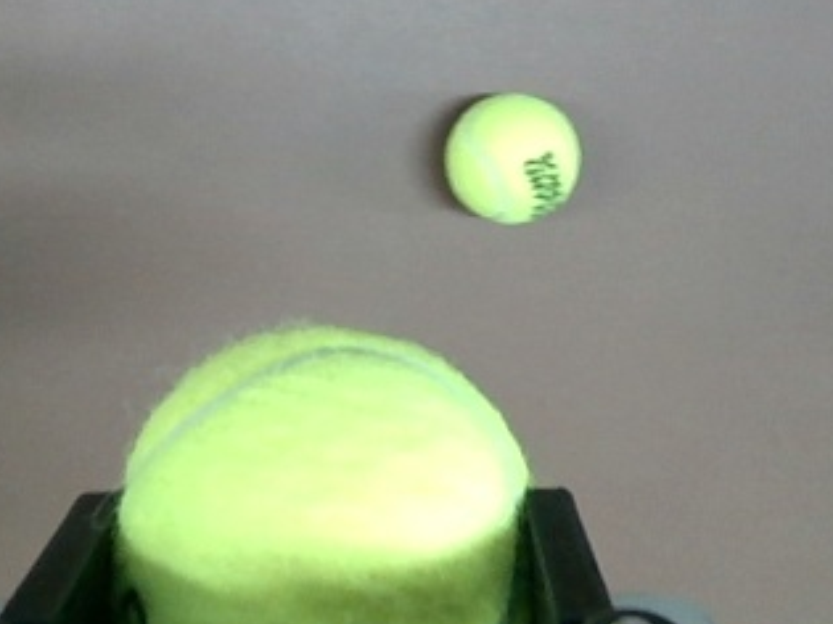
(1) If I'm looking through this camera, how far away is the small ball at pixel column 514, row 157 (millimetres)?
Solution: 507 millimetres
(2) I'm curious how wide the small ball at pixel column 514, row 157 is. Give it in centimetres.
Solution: 7.0 centimetres
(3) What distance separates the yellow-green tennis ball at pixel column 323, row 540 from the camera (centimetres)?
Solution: 12.7 centimetres
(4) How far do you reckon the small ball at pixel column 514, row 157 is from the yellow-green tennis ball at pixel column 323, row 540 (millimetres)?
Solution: 389 millimetres
